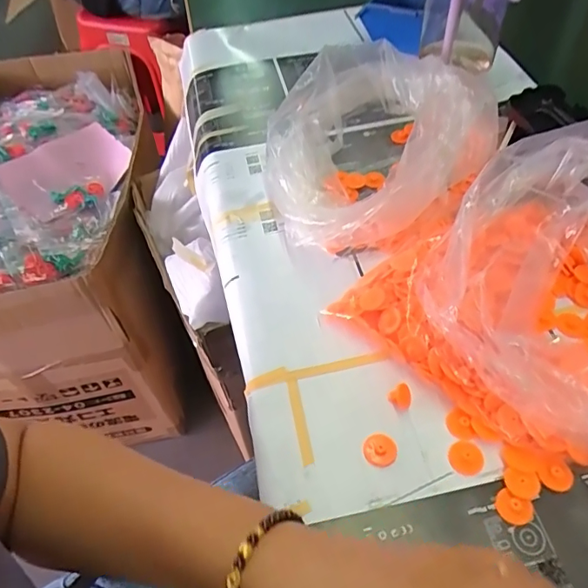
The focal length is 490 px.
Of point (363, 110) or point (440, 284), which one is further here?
point (363, 110)

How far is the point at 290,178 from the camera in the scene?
0.465 m

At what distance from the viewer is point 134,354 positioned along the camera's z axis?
0.836 m

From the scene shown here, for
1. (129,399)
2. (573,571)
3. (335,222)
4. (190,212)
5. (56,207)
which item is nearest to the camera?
(573,571)

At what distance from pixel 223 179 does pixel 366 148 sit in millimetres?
157

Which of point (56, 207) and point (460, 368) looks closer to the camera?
point (460, 368)

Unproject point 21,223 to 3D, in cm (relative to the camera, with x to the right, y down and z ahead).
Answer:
(-46.0, -11.8, 83.0)

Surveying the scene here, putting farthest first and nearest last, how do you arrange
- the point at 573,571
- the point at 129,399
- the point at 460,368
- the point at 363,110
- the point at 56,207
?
the point at 129,399 > the point at 56,207 > the point at 363,110 > the point at 460,368 > the point at 573,571

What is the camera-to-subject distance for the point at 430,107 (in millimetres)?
400

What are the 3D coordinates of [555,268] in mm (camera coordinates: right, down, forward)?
(204, -20, 384)

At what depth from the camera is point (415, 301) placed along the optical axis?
14.61 inches

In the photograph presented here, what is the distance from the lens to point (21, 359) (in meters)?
0.786

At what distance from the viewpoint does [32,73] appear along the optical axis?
4.010ft

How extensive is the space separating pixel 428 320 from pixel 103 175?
71.6 centimetres

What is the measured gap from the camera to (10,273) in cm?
76.4

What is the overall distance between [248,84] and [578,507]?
570mm

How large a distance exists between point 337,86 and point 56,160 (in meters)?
0.611

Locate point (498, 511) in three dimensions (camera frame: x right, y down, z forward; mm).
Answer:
(129, 137, 309)

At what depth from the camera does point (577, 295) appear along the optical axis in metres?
0.394

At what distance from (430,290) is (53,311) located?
1.916 ft

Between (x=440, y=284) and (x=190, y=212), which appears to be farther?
(x=190, y=212)

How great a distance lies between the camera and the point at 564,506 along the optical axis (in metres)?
0.308

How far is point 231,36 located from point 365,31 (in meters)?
0.196
